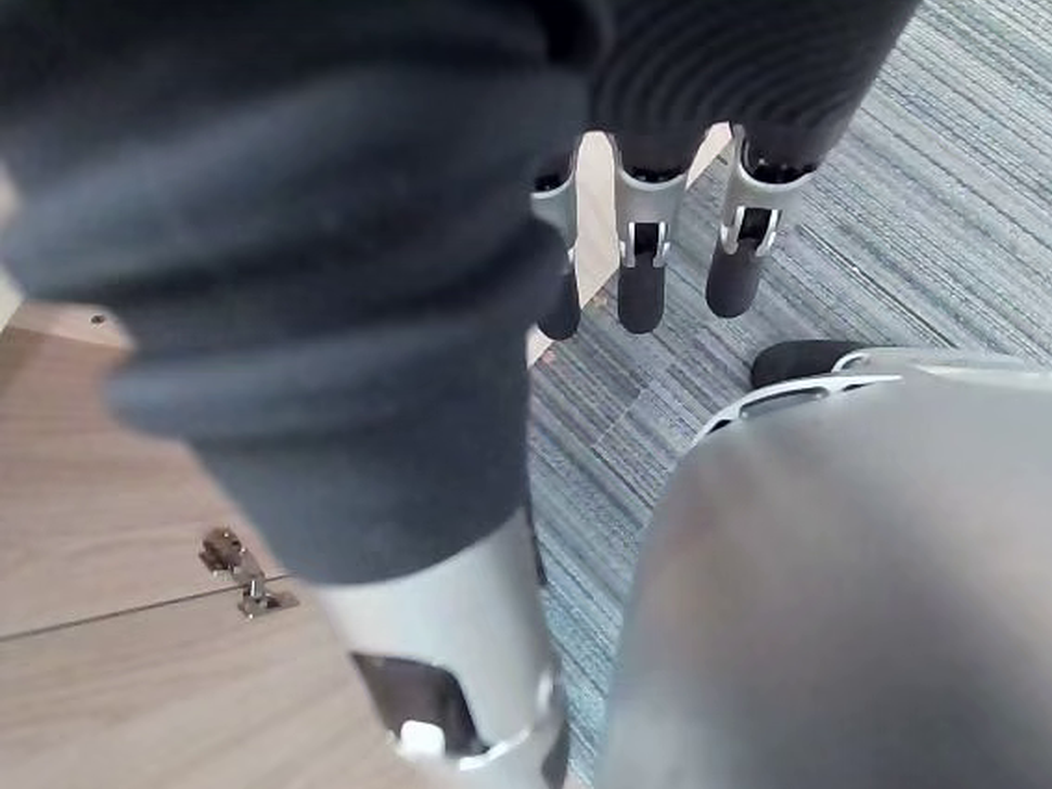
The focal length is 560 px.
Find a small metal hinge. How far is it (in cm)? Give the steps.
Pixel: (238, 561)
Edge pixels: (204, 536), (272, 610)
Size in the image = sqrt((272 - 204)^2 + (610 - 536)^2) = 100 px
True size ≈ 9.5 cm
Depth = focal length * true size / size in the image = 560 * 9.5 / 100 = 53.2 cm
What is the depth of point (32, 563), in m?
0.40
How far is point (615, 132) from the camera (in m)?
0.08
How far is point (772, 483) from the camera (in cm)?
16.1
